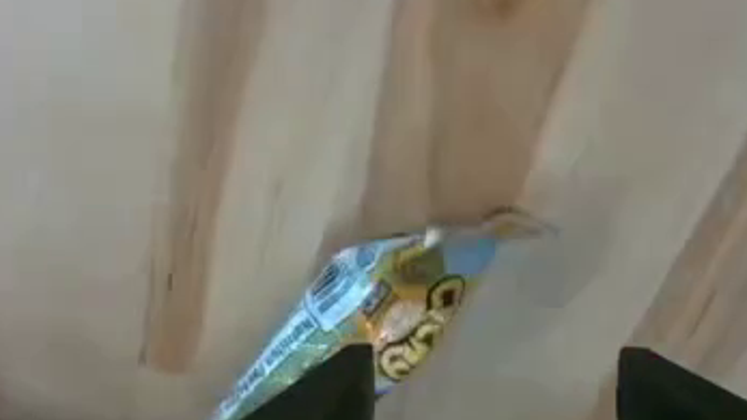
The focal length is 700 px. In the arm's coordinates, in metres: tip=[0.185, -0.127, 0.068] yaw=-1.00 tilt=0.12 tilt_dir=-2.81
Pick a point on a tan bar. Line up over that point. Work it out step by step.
Tan bar: pixel (364, 322)
Going straight down, the gripper lands at: (482, 200)
Error right in the image ≈ -0.029 m
Error up in the image ≈ -0.024 m
Image right, in the arm's axes = (cos(yaw), sin(yaw)) = (cos(-1.00), sin(-1.00)) = (0.540, -0.841)
Image up, in the arm's axes = (-sin(yaw), cos(yaw)) = (0.841, 0.540)
Move = error right * image right + error up * image up = -0.029 * (0.540, -0.841) + (-0.024) * (0.841, 0.540) = (-0.036, 0.011) m
New position = tip + move = (0.185, -0.127) + (-0.036, 0.011) = (0.149, -0.116) m
Distance to move = sqrt((-0.036)^2 + 0.011^2) = 0.038 m
Lined up to begin with (within 0.02 m)? 0.038 >= 0.02, so no
